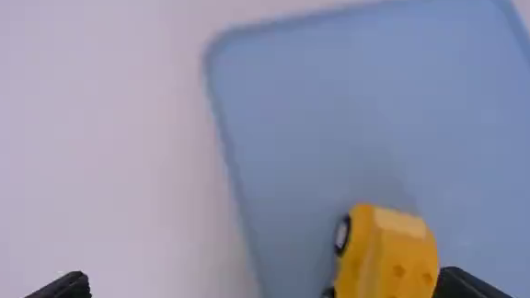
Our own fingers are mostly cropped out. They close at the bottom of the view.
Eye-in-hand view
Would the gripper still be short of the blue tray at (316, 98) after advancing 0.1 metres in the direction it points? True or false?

True

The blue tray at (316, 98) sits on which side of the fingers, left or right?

Right, that's it.

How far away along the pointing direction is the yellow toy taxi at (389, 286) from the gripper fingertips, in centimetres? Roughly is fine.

About 7 centimetres, forward only.

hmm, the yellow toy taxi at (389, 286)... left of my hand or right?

Right, no doubt.

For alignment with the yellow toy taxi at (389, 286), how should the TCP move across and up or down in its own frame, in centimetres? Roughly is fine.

It's 7 centimetres to the right and 7 centimetres down.

